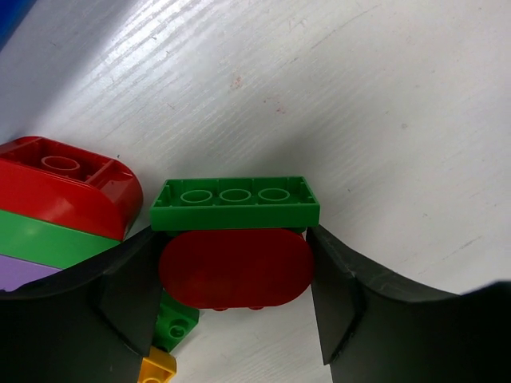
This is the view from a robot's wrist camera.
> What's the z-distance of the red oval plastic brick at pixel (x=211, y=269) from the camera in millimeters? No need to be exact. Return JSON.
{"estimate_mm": 127}
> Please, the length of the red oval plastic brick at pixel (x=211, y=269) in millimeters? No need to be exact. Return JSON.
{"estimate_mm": 62}
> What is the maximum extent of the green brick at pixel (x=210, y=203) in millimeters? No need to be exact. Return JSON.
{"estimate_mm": 63}
